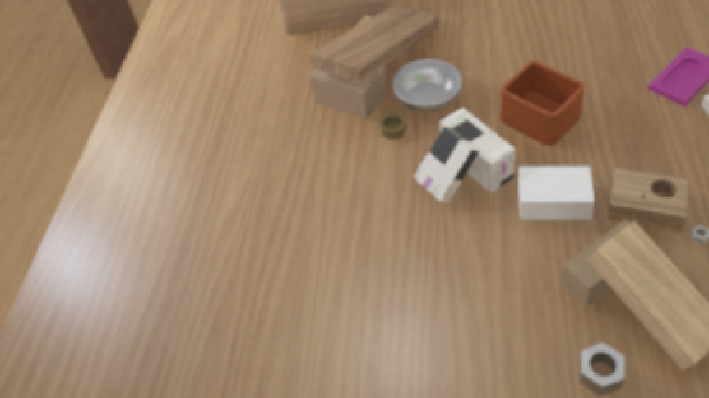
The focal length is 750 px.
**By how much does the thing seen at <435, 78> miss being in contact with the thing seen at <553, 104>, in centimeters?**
6

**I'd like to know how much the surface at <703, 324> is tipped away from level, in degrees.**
18

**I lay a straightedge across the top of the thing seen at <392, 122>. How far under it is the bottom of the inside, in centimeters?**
1

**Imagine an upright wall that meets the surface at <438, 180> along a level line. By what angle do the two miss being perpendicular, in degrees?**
48

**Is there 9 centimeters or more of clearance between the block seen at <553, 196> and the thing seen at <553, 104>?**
no

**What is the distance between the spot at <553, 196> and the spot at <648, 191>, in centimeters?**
11

